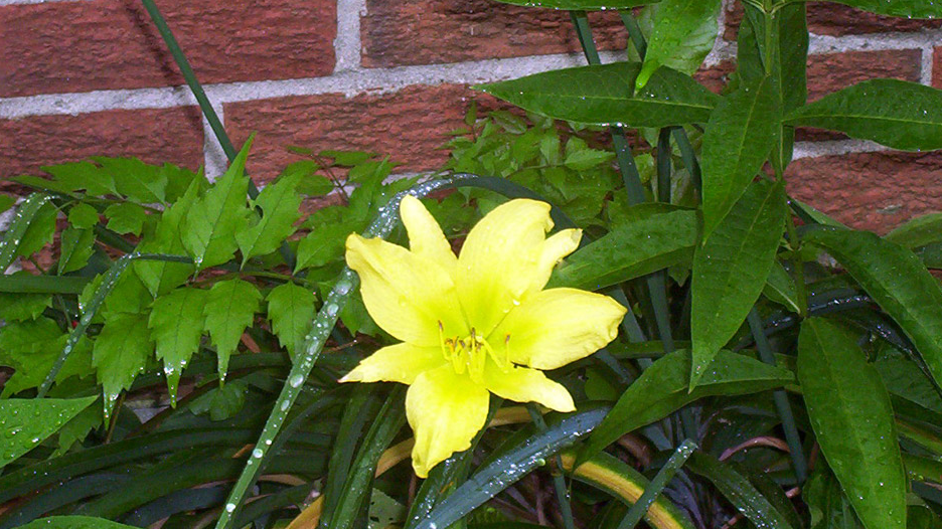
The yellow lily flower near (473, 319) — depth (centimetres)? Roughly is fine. 64 cm
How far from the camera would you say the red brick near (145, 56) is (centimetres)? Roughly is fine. 105 cm
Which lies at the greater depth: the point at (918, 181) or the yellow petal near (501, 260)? the point at (918, 181)
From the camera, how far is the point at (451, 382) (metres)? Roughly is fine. 0.63 m
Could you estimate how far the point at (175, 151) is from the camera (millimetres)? 1081 mm
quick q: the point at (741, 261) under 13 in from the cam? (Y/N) N
